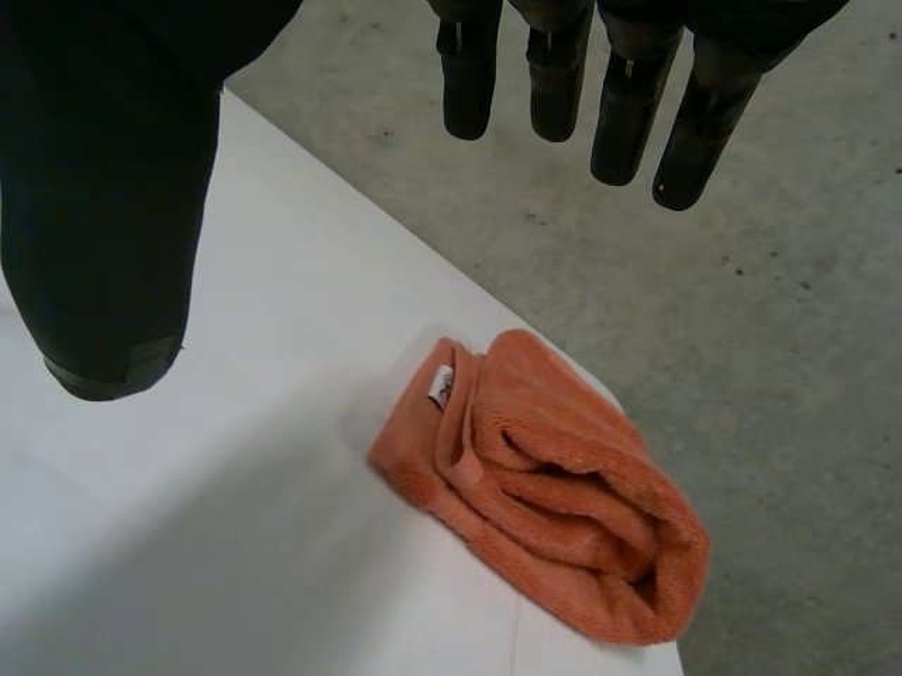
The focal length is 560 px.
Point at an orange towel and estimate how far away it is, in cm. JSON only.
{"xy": [550, 487], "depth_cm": 30.8}
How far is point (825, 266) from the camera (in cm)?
62.4
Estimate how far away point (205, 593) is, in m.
0.201
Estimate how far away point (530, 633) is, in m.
0.286
